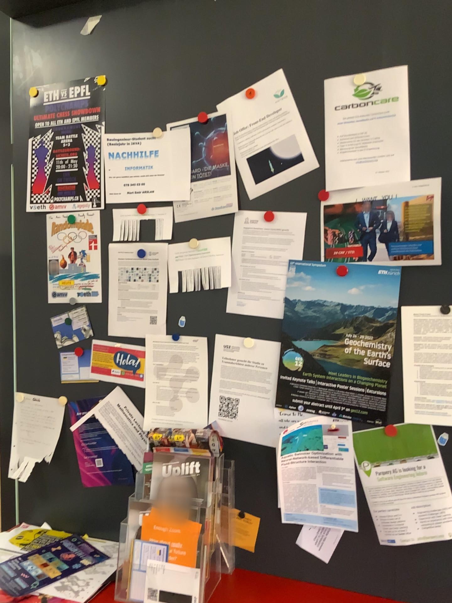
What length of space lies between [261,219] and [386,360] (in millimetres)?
508

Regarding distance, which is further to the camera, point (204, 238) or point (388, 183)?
point (204, 238)

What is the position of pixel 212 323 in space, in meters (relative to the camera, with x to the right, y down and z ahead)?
(-0.04, 0.08, 1.47)

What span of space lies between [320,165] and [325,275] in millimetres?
299

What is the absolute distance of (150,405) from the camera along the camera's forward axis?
1.56m

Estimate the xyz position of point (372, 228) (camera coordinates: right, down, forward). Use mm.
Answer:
(378, -171, 1290)

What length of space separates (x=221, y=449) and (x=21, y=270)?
4.29 ft

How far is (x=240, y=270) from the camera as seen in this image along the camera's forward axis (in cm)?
143

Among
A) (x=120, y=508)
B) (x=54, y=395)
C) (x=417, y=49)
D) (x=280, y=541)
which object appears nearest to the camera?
(x=417, y=49)

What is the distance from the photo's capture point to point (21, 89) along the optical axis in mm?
2094

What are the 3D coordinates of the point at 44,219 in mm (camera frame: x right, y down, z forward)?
(-608, -256, 1692)

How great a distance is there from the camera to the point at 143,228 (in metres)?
1.55

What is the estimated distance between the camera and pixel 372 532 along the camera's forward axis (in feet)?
4.31

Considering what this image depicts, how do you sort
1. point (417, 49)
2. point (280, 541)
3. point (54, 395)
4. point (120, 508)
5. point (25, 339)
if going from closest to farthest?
point (417, 49)
point (280, 541)
point (120, 508)
point (54, 395)
point (25, 339)

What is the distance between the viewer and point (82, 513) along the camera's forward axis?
1651 mm

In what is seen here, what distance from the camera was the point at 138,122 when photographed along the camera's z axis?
156 centimetres

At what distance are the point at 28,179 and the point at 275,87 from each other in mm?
935

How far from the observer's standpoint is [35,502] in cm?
172

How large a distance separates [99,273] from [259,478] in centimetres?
80

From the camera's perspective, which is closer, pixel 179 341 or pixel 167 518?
pixel 167 518

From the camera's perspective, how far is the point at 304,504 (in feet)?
4.52

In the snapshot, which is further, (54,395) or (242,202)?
(54,395)

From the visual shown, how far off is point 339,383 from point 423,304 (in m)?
0.30
